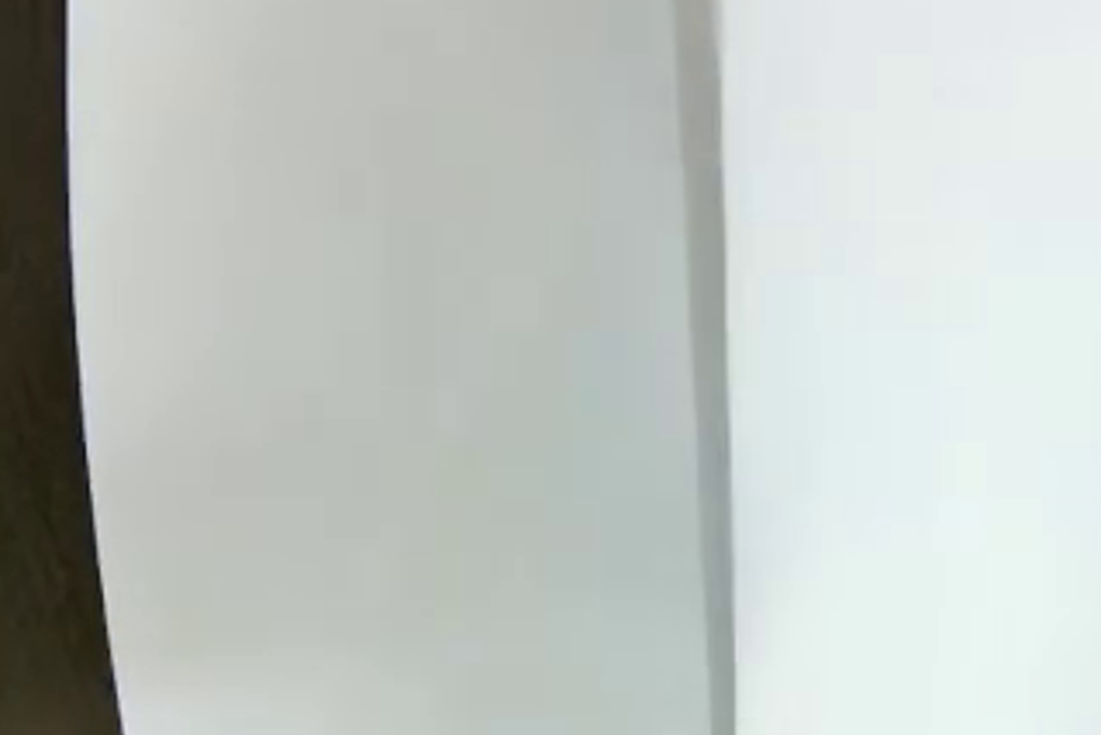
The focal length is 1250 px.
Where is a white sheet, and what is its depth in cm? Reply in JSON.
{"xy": [384, 226], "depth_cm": 17.5}
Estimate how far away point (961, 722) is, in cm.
25.7
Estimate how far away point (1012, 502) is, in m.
0.24
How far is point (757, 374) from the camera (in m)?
0.21
